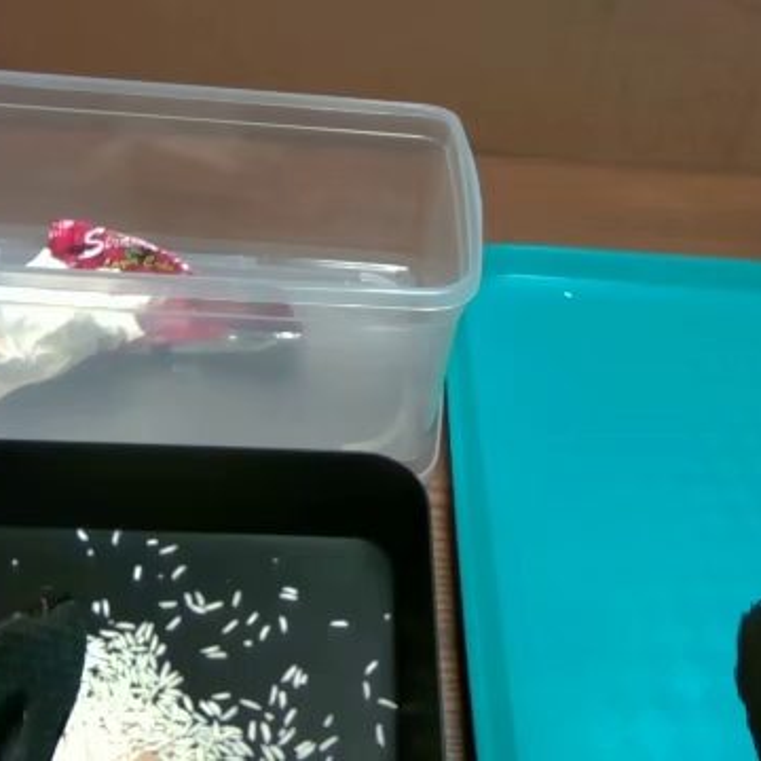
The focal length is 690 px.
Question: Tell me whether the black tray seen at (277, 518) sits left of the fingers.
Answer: yes

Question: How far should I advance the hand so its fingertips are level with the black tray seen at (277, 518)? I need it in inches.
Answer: 6

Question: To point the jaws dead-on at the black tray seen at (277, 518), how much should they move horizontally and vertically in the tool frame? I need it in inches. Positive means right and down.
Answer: (-2, 4)

